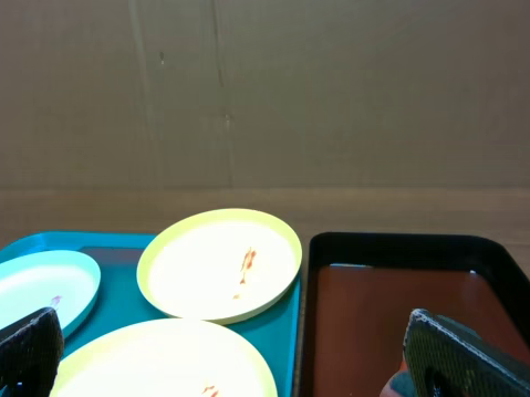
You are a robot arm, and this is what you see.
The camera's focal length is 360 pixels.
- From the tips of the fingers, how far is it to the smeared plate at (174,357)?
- 237 millimeters.
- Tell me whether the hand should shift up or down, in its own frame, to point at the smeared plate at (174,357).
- Down.
